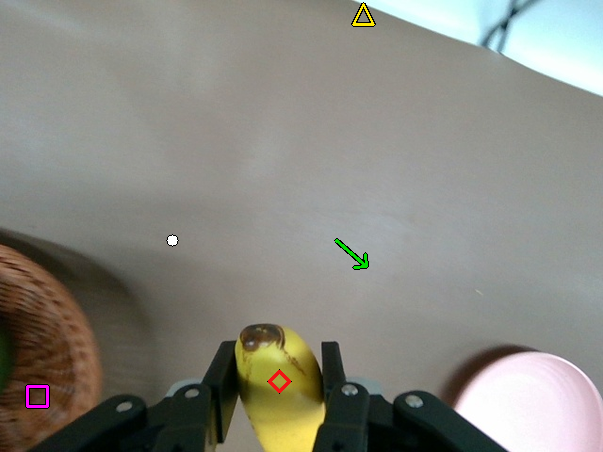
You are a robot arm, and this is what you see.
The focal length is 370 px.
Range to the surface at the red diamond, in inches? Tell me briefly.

The depth is 5.1 inches.

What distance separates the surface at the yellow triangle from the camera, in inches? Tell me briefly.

Roughly 15.6 inches from the viewpoint.

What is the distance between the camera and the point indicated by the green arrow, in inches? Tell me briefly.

Maybe 15.8 inches.

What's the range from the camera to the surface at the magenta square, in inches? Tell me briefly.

It's roughly 13.3 inches from the lens.

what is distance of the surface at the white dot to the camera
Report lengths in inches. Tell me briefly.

Depth: 14.7 inches.

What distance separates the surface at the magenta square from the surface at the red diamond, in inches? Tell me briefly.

It's about 13.2 inches.

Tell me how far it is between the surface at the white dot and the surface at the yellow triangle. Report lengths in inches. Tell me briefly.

My estimate is 12.5 inches.

